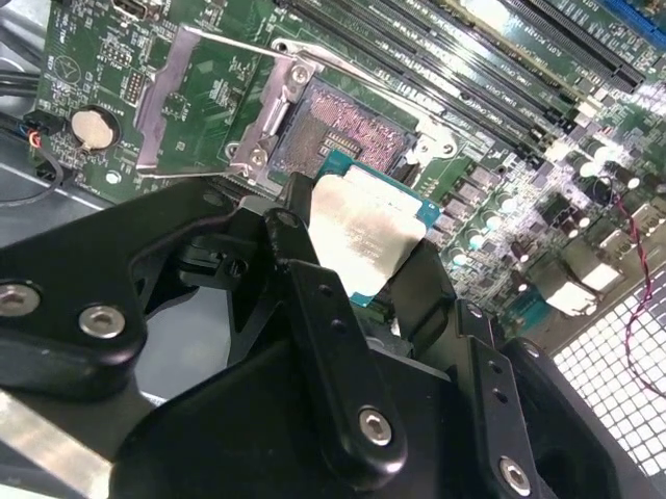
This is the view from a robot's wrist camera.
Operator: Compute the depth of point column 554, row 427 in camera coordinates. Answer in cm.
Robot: 9.6cm
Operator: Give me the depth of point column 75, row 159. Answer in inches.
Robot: 8.7in
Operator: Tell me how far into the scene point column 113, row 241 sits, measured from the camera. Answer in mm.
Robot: 75mm
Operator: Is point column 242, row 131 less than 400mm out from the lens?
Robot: Yes
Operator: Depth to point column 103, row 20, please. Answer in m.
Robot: 0.183m
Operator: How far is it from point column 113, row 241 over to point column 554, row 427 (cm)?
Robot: 10.4cm
